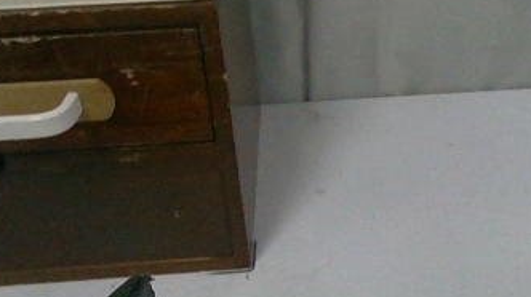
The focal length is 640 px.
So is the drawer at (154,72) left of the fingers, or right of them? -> left
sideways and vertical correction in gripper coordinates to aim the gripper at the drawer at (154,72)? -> left by 0.122 m / down by 0.095 m
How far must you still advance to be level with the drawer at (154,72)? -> 0.289 m
